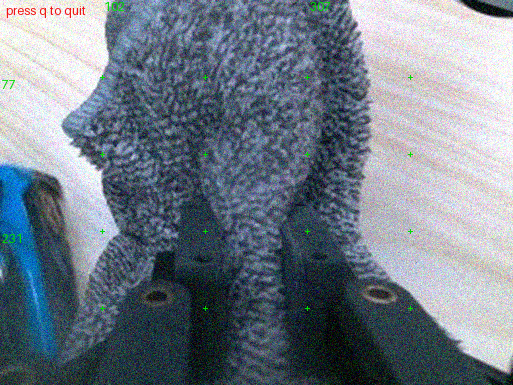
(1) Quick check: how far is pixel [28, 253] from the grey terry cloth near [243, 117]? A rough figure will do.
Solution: The 3D distance between pixel [28, 253] and the grey terry cloth near [243, 117] comes to 4 inches.
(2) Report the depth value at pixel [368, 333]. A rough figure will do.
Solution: Seen from the camera, pixel [368, 333] lies at a depth of 2 inches.
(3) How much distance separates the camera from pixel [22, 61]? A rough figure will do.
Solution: The camera depth at pixel [22, 61] is 8 inches.
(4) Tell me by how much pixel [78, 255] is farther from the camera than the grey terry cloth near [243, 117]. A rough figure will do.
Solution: Behind the grey terry cloth near [243, 117], at a greater camera distance, sits pixel [78, 255], by 3 inches.
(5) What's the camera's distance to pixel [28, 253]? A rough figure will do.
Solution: The estimated depth of pixel [28, 253] from the camera is 5 inches.
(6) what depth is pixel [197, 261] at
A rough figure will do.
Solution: From the viewpoint of this photo, pixel [197, 261] is 3 inches away.
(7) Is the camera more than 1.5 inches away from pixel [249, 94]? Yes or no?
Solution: Yes.
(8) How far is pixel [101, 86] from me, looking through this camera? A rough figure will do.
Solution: Seen from the camera, pixel [101, 86] lies at a depth of 3 inches.
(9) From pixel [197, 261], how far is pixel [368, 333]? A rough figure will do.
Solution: Between pixel [197, 261] and pixel [368, 333], the distance is 1 inch.
